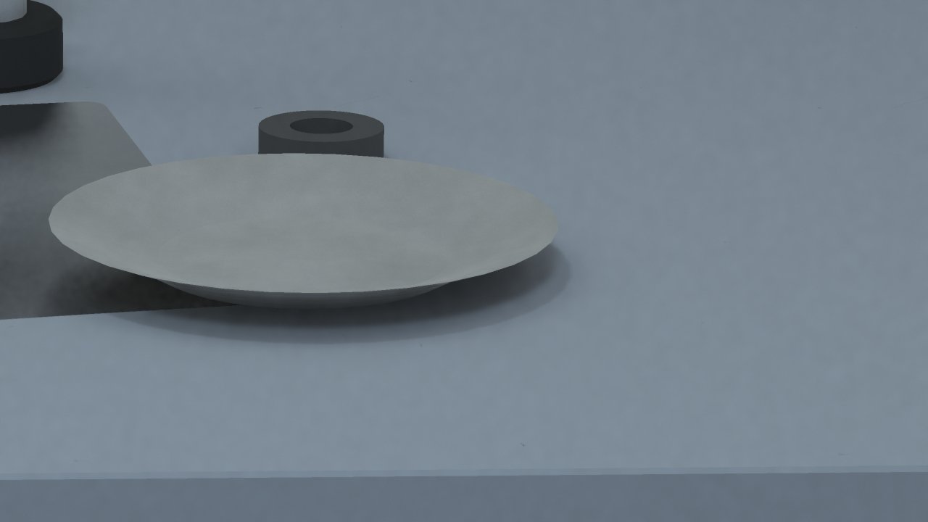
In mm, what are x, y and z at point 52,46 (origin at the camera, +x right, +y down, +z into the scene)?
(-223, -116, 2092)

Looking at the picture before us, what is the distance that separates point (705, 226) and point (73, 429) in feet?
1.373

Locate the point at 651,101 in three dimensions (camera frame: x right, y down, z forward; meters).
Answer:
(0.101, -0.087, 2.093)

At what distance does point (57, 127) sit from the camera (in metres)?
2.010

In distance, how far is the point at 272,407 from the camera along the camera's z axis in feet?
5.192

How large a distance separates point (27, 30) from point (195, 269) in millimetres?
363

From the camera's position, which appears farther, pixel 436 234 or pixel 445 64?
pixel 445 64

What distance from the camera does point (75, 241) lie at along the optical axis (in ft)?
5.700

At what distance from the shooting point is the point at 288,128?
194.3 cm

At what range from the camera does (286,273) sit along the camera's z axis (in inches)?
68.95

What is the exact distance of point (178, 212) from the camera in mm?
1827

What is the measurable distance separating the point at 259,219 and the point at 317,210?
0.097 feet

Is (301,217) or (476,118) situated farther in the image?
(476,118)

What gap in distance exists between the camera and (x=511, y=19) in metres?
2.276

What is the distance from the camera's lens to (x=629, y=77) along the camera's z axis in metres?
2.144

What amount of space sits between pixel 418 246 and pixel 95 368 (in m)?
0.223
